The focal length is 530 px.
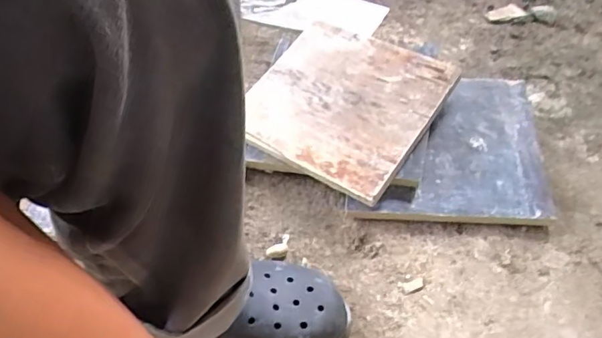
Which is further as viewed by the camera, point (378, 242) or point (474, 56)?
point (474, 56)

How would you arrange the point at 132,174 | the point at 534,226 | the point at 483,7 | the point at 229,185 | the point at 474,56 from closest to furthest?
the point at 132,174 < the point at 229,185 < the point at 534,226 < the point at 474,56 < the point at 483,7

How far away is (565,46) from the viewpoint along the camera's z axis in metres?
0.897

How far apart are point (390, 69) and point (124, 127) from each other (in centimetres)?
61.0

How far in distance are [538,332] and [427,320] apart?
0.391ft

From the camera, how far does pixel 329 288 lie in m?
0.564

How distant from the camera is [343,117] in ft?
2.331

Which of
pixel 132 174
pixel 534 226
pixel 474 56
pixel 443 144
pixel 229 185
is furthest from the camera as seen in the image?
pixel 474 56

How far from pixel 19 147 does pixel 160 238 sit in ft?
0.611

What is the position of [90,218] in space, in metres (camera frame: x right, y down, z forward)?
(-0.102, 0.024, 0.255)

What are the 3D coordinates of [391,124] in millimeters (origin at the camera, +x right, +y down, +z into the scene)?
(120, -59, 693)

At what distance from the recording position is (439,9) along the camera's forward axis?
3.154 ft

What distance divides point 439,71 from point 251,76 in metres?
0.294

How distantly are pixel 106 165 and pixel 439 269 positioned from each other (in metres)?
0.497

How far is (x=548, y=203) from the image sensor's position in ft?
2.146

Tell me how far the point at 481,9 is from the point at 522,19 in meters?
0.074

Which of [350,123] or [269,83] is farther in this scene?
[269,83]

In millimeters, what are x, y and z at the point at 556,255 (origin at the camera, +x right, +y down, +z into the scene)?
(306, 104, 630)

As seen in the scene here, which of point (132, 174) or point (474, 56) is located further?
point (474, 56)

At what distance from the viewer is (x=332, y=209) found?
27.08 inches

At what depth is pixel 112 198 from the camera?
0.788 feet

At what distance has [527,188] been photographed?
662 mm

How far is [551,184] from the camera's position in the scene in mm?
681
